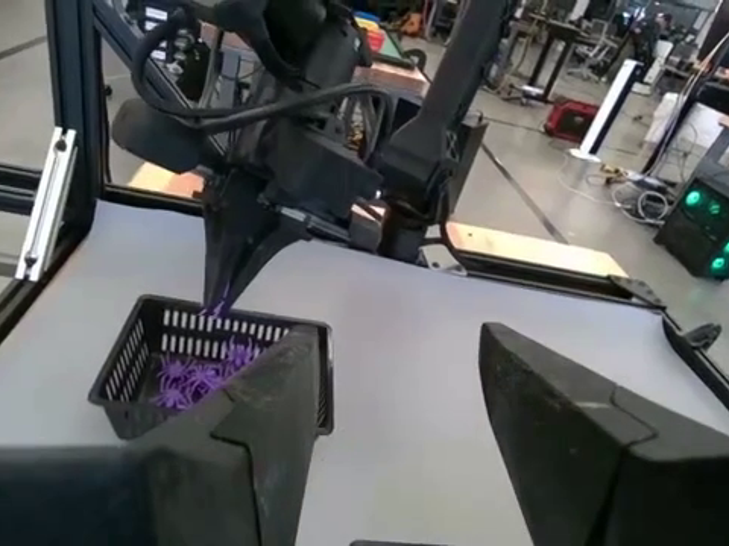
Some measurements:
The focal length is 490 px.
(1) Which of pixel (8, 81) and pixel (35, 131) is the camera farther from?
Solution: pixel (8, 81)
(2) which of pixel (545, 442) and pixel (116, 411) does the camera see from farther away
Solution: pixel (116, 411)
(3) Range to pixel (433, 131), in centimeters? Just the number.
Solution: 51
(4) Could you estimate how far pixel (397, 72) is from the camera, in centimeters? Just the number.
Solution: 166
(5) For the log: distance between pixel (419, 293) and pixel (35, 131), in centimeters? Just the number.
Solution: 250
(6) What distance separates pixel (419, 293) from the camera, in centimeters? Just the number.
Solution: 56
